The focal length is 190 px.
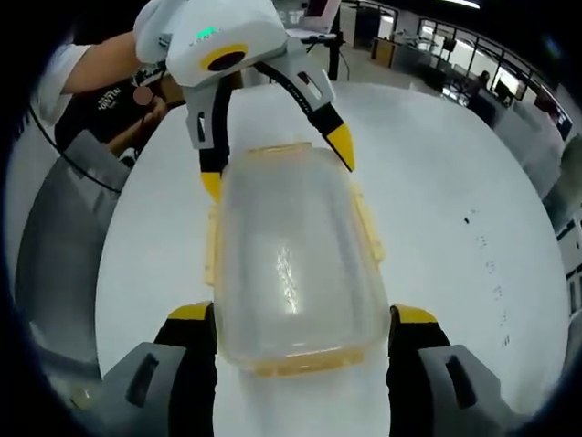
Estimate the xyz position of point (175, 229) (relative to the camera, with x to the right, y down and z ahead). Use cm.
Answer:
(-14.9, 1.3, 21.9)

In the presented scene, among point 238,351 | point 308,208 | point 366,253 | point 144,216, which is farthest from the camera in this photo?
point 144,216

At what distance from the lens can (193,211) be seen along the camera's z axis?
9.11 inches

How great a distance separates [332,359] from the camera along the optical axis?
0.093 meters

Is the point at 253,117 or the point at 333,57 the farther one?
the point at 333,57

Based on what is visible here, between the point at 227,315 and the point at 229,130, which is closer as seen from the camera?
the point at 227,315

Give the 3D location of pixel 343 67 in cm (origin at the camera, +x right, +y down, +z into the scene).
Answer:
(86.1, -261.8, 250.0)

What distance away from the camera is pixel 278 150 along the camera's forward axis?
182 mm

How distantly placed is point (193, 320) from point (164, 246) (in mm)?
169

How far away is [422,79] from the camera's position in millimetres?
2827

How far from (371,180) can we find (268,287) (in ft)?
0.647

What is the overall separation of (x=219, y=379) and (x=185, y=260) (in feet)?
0.447

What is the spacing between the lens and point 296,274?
12.7cm

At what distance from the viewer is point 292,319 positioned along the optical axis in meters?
0.109

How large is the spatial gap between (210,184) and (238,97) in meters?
0.376

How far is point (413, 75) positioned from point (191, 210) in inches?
207.73

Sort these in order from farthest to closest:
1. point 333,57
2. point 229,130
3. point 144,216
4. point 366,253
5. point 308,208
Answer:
point 333,57
point 229,130
point 144,216
point 308,208
point 366,253

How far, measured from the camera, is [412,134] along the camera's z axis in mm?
307

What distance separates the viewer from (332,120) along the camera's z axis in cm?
14.3

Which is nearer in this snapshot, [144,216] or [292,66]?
[292,66]

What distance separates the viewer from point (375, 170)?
9.93 inches

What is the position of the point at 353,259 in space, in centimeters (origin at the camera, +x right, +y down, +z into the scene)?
(4.3, 2.8, 12.8)

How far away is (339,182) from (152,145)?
16.93 inches
